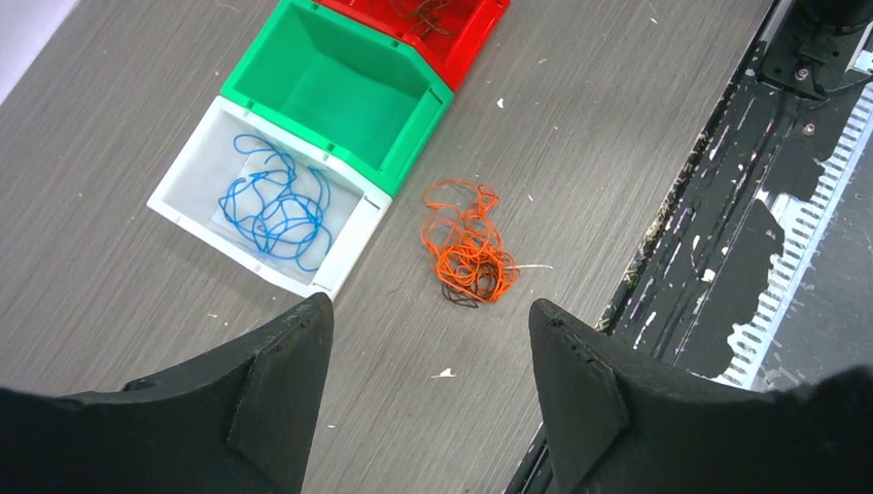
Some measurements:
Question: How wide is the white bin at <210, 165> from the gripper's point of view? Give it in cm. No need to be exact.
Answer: Around 12 cm across.

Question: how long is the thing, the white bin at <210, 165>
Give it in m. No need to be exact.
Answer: Estimated 0.19 m.

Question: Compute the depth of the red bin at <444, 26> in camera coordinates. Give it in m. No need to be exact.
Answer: It's 0.48 m away.

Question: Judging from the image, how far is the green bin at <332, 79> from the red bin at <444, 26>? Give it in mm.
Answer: ~135 mm

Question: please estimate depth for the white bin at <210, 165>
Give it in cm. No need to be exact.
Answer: The depth is 42 cm.

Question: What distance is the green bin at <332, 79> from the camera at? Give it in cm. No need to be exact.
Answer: 48 cm from the camera.

